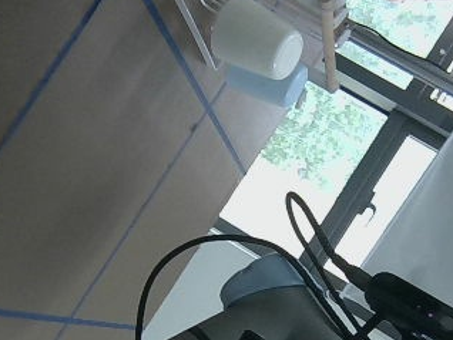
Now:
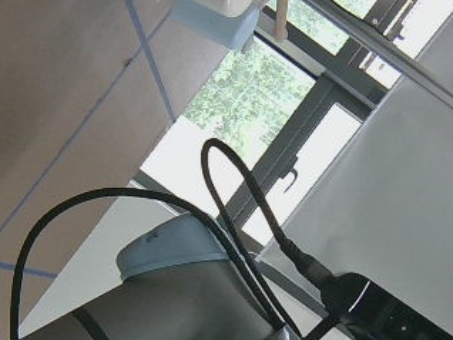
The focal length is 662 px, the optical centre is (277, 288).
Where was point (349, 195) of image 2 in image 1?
[430, 225]
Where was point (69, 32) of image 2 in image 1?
[135, 108]
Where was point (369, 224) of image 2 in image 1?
out of view
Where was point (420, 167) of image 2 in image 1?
out of view
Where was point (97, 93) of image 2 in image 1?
[167, 158]
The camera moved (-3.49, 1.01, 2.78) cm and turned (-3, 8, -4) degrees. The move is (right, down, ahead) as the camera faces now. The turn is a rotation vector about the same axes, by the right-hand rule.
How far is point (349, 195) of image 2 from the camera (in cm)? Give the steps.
Same point in image 1: (430, 225)
Lens distortion: small
Corrected for the turn = (430, 225) rotated by (3, -8, 4) degrees = (341, 199)
Disparity in x = 341 - 349 = -8 px, too small to triangulate
Depth by eye: about 269.8 cm
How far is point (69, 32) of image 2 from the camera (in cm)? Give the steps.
Same point in image 1: (135, 108)
Lens distortion: small
Corrected for the turn = (135, 108) rotated by (3, -8, 4) degrees = (47, 49)
Disparity in x = 47 - 69 = -22 px
Pixels from centre = 47 - 277 = -230 px
Depth = (focal length * move right - pixels from centre * move ahead) / disparity = (662 * (-3.49) - (-230) * 2.78) / (-22) = (-2310.38 - (-639.4)) / (-22) = -1670.98 / (-22) = 76.0 cm
